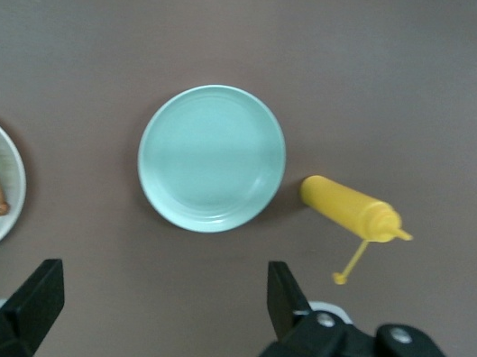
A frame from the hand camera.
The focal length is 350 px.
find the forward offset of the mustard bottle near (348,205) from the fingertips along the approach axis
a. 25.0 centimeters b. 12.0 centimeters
a.
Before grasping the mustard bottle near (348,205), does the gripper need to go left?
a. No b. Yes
a.
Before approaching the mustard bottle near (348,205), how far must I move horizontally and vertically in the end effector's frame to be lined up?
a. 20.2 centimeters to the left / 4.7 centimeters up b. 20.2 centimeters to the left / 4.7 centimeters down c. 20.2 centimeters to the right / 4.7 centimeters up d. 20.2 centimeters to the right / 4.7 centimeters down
d.
